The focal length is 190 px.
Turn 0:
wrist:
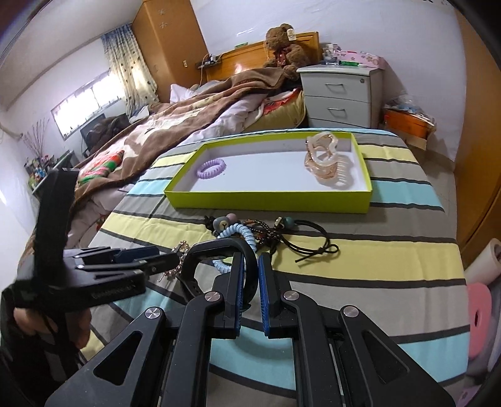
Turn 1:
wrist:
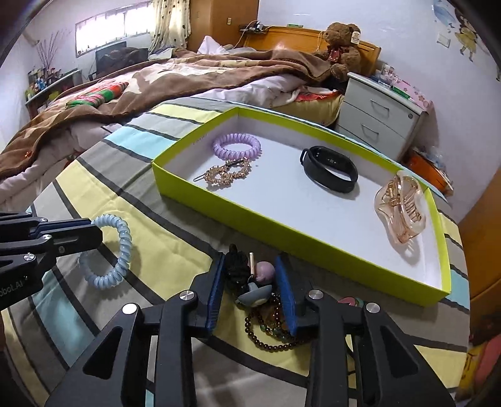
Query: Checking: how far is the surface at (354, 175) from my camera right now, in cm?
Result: 18.8 cm
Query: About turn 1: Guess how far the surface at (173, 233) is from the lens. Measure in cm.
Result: 14.0 cm
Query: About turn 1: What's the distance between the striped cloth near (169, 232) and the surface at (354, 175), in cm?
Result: 19.2 cm
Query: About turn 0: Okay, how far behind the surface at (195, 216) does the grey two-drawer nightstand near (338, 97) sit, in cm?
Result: 52.2 cm
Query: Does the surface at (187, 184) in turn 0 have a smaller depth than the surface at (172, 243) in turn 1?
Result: nope
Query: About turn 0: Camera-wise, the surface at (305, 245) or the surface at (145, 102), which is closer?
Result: the surface at (305, 245)
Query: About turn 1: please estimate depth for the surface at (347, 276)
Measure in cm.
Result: 12.3 cm
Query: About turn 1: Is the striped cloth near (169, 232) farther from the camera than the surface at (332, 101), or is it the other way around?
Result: the surface at (332, 101)
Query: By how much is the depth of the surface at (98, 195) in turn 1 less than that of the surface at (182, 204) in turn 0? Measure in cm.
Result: 12.0 cm
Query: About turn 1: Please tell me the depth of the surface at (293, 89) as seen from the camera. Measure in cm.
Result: 73.0 cm
